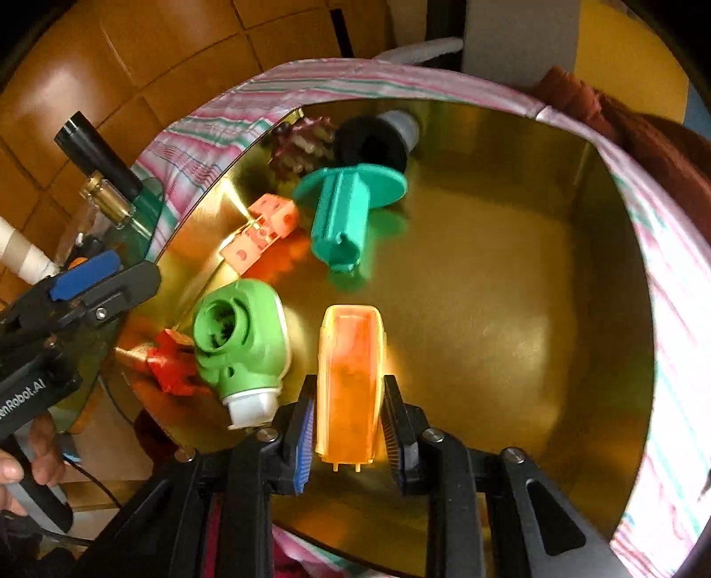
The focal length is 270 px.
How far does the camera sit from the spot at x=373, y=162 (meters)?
It's about 0.179 m away.
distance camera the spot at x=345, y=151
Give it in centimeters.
About 17.6 cm.
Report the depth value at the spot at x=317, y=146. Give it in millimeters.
Roughly 169 mm from the viewpoint.
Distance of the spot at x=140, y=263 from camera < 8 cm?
No.
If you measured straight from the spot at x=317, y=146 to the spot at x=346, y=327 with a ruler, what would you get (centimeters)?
I get 13.6 cm.
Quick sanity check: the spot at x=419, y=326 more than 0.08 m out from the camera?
Yes.
